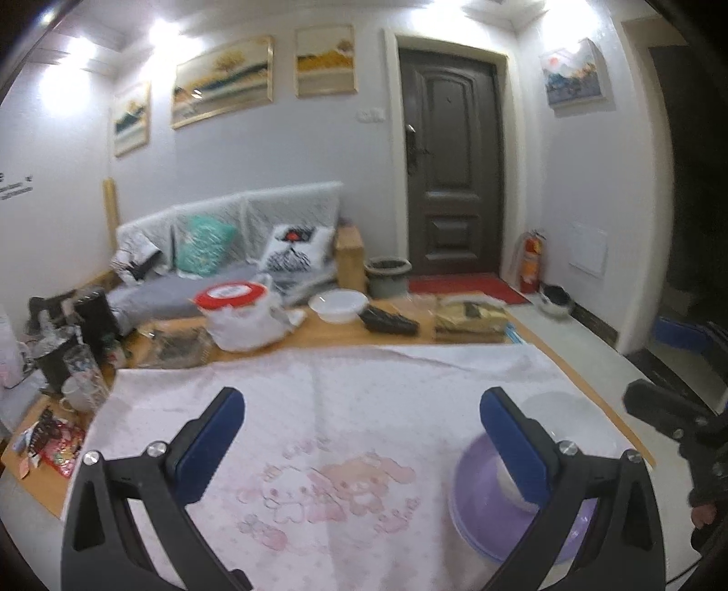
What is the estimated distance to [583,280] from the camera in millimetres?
1400

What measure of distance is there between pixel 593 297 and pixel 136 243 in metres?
3.132

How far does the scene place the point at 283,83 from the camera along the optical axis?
135.7 centimetres

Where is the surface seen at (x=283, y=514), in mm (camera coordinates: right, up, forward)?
(-88, -231, 239)

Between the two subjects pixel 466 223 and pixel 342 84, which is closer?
pixel 342 84

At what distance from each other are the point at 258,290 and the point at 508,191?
214.8 cm

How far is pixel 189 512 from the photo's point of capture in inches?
8.57

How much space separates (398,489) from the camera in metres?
0.270

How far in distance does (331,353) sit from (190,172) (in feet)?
6.083

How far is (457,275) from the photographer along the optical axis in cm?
225.9

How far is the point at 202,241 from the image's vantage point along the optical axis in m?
1.514

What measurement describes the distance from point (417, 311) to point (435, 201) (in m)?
1.605

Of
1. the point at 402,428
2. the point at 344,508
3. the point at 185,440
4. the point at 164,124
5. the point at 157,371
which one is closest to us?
the point at 185,440

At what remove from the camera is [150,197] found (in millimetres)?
1539

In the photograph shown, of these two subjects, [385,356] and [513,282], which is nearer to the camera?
[385,356]

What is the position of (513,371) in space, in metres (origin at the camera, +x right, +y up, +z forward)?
(0.271, -0.115, 0.439)

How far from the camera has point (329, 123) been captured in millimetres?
1524

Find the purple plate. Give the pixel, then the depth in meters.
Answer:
(482,500), 0.228 meters
